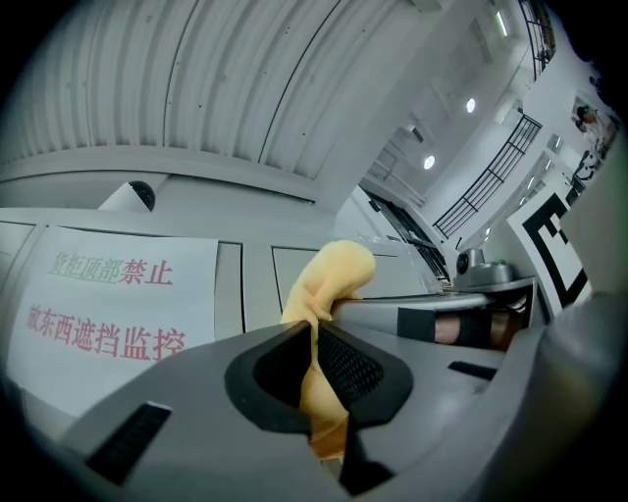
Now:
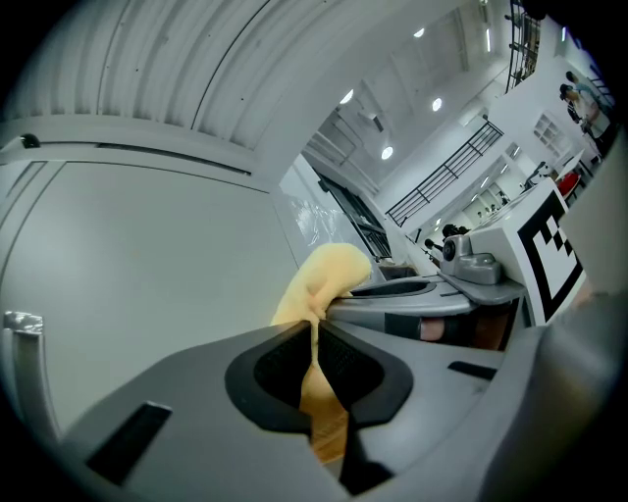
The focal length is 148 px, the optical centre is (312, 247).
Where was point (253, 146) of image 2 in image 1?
[314, 176]
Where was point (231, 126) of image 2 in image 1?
[294, 159]
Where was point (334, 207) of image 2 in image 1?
[385, 226]
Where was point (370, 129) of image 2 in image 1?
[410, 141]
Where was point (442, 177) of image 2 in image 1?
[487, 183]
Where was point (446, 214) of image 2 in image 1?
[496, 222]
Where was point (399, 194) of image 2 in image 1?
[446, 204]
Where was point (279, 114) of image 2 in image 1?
[337, 146]
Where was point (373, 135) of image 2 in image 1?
[414, 146]
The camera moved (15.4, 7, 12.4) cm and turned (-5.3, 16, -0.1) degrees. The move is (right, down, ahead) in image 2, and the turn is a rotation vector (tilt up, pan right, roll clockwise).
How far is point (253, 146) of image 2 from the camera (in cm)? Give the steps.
Same point in image 1: (314, 176)
Lens distortion: too large to triangulate
Depth by eye ≈ 102.2 cm
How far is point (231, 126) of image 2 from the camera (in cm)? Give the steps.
Same point in image 1: (294, 159)
Lens distortion: too large to triangulate
Depth by eye ≈ 81.8 cm
